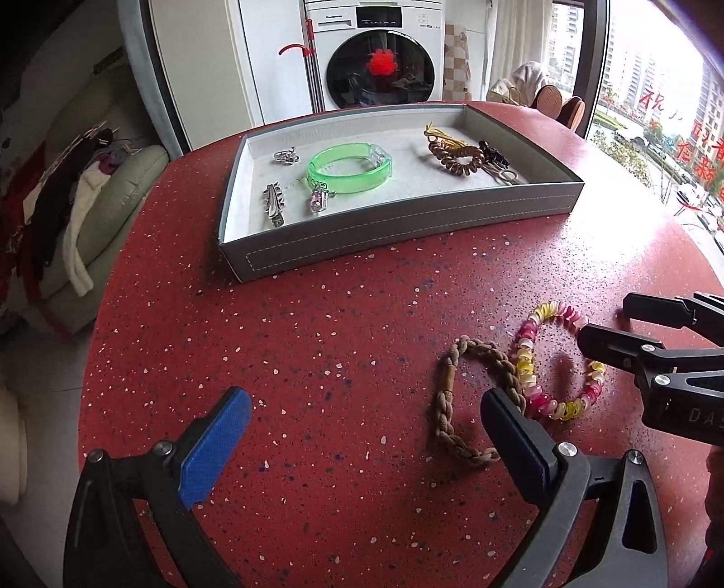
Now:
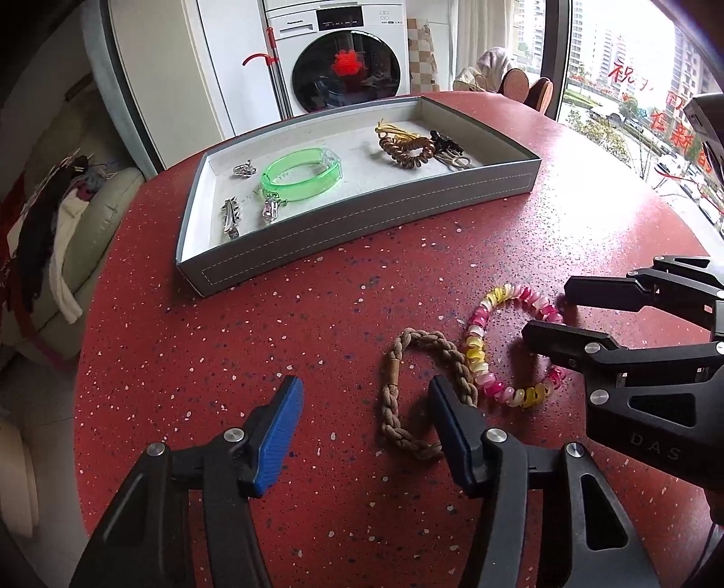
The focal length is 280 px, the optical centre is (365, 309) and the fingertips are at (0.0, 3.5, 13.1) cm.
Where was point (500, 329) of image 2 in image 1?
[545, 343]
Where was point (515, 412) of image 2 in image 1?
[555, 425]
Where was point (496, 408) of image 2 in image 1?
[539, 419]
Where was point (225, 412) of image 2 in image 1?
[263, 408]
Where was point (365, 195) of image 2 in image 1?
[419, 198]
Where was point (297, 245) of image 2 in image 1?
[348, 239]
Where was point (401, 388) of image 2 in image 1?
[455, 395]
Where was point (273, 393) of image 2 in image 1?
[319, 392]
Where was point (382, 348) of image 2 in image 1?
[436, 353]
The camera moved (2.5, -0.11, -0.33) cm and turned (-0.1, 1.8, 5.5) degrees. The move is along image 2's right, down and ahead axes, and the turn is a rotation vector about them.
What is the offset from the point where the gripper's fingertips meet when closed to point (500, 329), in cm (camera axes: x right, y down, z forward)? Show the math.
Match in image 1: (545, 343)
Lens distortion: too large to triangulate
Depth ~ 13.9 cm
Right of the camera ~ 7.4 cm
Down from the camera ~ 1.1 cm
From the fingertips = (right, down, depth) - fingertips = (7.4, 1.1, 13.9) - (0.0, 3.5, 13.1) = (7.4, -2.4, 0.8) cm
Between the fingers? no
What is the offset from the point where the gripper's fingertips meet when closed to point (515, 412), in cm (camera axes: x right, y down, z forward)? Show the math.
Match in image 1: (555, 425)
Lens distortion: too large to triangulate
Depth ~ 11.4 cm
Right of the camera ~ 7.3 cm
Down from the camera ~ 5.0 cm
From the fingertips = (right, down, depth) - fingertips = (7.3, 5.0, 11.4) - (0.0, 3.5, 13.1) = (7.3, 1.5, -1.7) cm
Between the fingers? no
